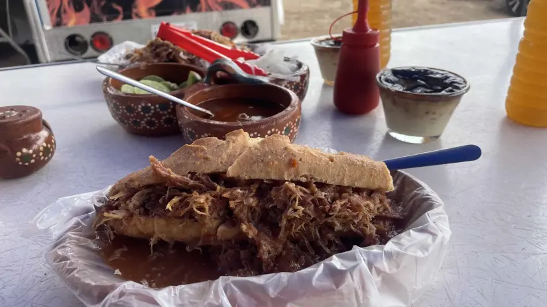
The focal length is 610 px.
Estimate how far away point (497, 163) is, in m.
0.574
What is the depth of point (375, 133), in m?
0.638
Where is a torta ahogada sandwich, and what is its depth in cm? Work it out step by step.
Position in the image: (257, 201)
Endpoints: (109, 198), (398, 212)
Span in the image = sqrt((398 - 109)**2 + (212 - 198)**2) = 289 px
Physical span ~ 20.6 cm
Distance = focal length * physical span / span in the image = 610 * 20.6 / 289 = 43.5 cm
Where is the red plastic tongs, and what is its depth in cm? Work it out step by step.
Position in the image: (207, 47)
Endpoints: (158, 30), (267, 73)
Span in the image = sqrt((267 - 158)**2 + (73 - 30)**2) = 117 px
Physical span ~ 13.9 cm
Distance = focal length * physical span / span in the image = 610 * 13.9 / 117 = 72.5 cm
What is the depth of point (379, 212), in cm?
44.1
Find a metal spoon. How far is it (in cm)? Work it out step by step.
Position in the image: (150, 89)
Endpoints: (97, 68), (213, 114)
Span in the image = sqrt((213 - 97)**2 + (114 - 68)**2) = 125 px
Physical span ~ 12.0 cm
Distance = focal length * physical span / span in the image = 610 * 12.0 / 125 = 58.6 cm
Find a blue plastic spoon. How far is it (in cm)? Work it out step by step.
Position in the image: (435, 157)
Endpoints: (386, 165), (481, 151)
Span in the image = sqrt((481 - 386)**2 + (165 - 151)**2) = 96 px
Physical span ~ 7.4 cm
Distance = focal length * physical span / span in the image = 610 * 7.4 / 96 = 47.0 cm
